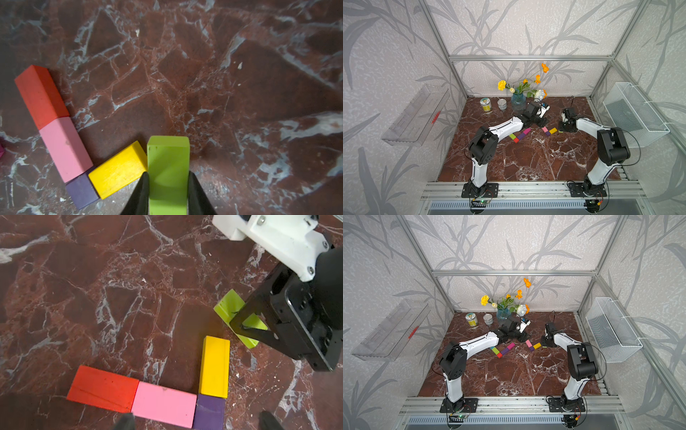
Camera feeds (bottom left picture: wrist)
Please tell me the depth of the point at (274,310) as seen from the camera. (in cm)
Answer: 14.9 centimetres.
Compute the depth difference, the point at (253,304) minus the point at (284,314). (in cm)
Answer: 3.7 centimetres.
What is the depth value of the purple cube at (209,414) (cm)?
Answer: 22.9 centimetres.
